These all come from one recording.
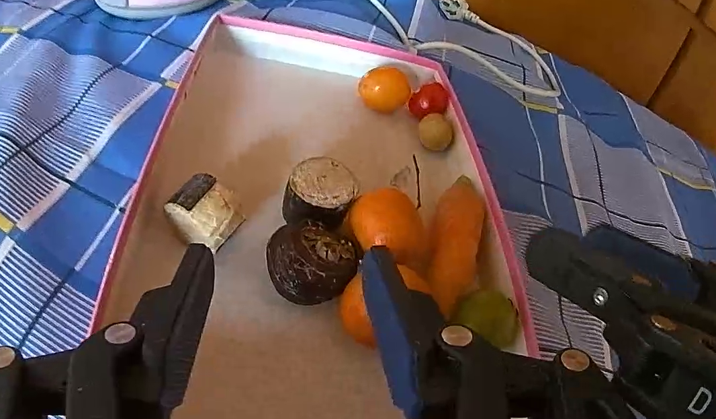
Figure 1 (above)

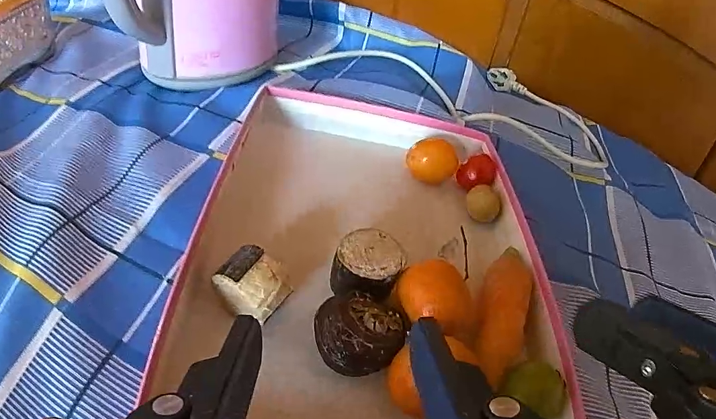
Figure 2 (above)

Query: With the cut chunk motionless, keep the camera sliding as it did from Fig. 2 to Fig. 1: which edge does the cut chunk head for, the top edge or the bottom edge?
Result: the top edge
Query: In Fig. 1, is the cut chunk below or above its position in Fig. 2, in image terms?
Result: above
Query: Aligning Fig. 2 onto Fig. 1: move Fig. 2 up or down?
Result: up
